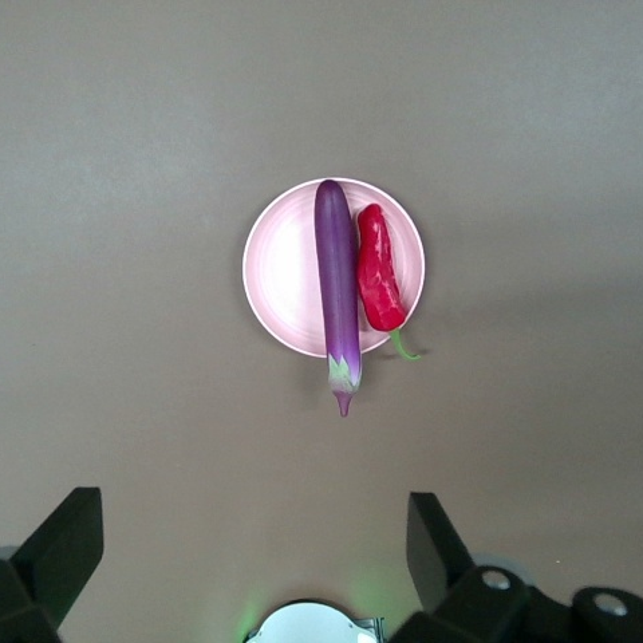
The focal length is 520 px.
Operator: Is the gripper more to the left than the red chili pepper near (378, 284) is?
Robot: Yes.
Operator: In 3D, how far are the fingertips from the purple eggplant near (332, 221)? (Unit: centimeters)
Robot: roughly 40.7 centimeters
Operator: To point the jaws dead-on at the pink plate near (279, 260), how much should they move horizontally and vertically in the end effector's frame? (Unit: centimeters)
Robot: The alignment correction needed for the pink plate near (279, 260) in the gripper's frame is 0.1 centimeters left and 10.0 centimeters up.
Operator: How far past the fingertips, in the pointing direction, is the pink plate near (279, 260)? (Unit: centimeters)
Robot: 43.3 centimeters more.
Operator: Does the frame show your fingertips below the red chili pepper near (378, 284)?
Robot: Yes.
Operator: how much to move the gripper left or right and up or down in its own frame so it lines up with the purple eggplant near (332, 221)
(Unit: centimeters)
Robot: Aligning the claw with the purple eggplant near (332, 221) in the tool frame takes 5.5 centimeters right and 13.7 centimeters up.
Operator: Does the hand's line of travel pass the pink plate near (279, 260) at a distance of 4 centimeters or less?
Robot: No.
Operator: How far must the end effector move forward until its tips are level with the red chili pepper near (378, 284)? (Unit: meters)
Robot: 0.386 meters.
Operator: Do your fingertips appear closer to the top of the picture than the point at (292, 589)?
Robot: Yes.
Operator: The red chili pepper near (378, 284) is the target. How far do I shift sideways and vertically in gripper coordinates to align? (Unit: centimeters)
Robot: It's 10.4 centimeters right and 7.3 centimeters up in the gripper's frame.
